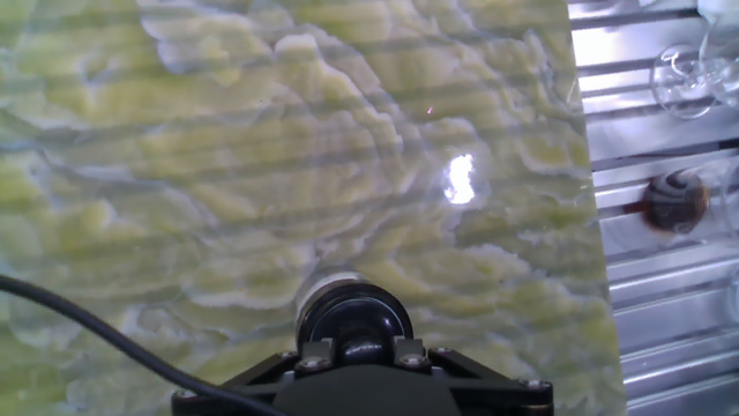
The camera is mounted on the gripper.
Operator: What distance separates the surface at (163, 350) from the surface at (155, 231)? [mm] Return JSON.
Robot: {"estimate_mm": 85}
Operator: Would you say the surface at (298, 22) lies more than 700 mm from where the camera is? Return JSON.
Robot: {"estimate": false}
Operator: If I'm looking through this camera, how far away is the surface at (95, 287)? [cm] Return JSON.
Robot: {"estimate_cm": 37}
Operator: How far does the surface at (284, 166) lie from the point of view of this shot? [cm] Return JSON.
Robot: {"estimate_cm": 39}
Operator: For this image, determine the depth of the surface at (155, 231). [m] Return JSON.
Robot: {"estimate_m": 0.37}
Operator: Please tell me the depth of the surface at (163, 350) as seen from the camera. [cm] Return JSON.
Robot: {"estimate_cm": 37}
